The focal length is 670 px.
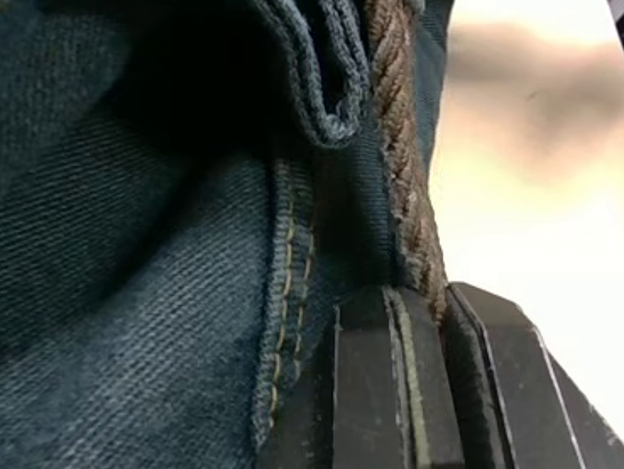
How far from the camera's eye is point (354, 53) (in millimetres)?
93

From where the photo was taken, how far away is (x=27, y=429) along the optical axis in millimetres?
77

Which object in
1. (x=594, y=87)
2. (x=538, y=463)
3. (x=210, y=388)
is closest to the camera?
(x=538, y=463)

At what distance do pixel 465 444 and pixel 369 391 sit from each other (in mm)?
11

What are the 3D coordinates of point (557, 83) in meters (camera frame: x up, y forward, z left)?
(0.072, 0.313, -0.117)

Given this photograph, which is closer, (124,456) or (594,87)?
(124,456)

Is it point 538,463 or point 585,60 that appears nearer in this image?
point 538,463

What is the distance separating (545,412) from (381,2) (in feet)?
0.197

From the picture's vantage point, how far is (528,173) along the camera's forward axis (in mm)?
260

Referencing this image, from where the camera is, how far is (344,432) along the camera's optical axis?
0.062 metres

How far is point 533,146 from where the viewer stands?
0.273m

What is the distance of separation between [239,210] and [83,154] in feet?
0.073

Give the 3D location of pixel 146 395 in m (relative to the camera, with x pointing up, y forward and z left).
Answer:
(-0.020, 0.084, 0.020)

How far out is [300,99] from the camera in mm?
95

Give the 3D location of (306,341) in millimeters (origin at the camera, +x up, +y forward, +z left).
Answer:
(-15, 94, 1)

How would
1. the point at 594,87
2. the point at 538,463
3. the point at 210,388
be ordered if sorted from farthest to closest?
the point at 594,87, the point at 210,388, the point at 538,463

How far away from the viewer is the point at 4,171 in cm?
7.8

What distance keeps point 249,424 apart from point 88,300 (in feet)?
0.092

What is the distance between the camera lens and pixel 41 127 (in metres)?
0.079

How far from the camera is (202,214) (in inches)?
3.96

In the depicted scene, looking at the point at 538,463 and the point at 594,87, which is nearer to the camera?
the point at 538,463

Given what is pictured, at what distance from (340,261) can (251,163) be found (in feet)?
0.067
